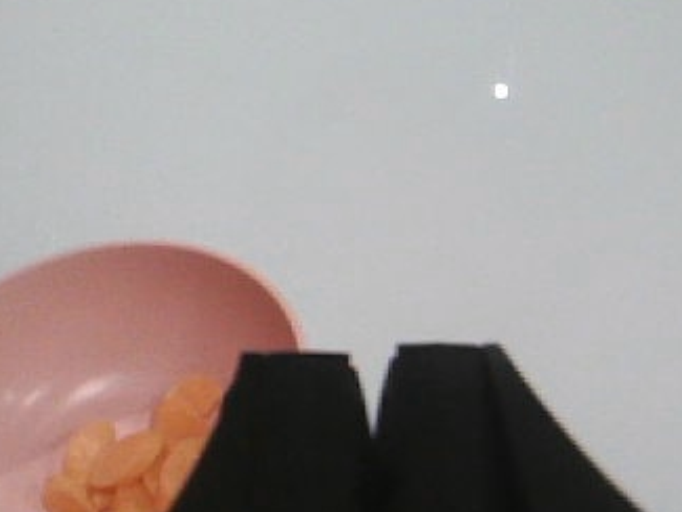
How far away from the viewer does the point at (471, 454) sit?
Approx. 9.8cm.
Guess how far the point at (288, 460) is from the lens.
Approx. 9.5cm.
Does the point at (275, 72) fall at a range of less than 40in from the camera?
Yep.
